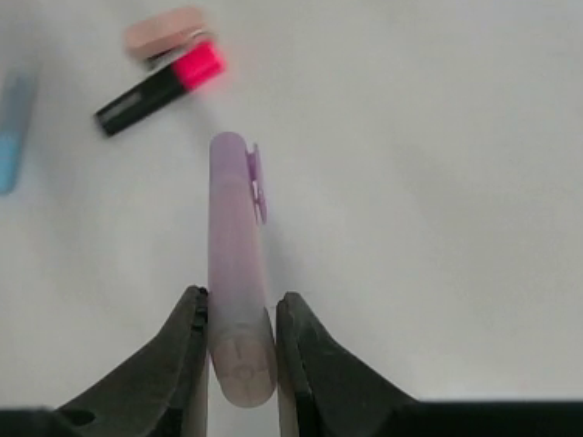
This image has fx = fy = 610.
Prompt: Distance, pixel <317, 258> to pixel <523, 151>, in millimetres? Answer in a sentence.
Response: It's about 146 millimeters.

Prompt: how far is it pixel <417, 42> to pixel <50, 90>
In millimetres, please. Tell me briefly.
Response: Around 285 millimeters.

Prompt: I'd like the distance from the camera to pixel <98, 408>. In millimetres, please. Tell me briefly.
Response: About 78 millimeters from the camera.

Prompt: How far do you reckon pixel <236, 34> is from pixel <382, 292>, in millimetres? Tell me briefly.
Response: roughly 226 millimeters

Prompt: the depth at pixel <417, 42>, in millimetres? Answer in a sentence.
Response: That's 433 millimeters.

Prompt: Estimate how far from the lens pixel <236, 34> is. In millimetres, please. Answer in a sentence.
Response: Pixel <236, 34> sits about 463 millimeters away.

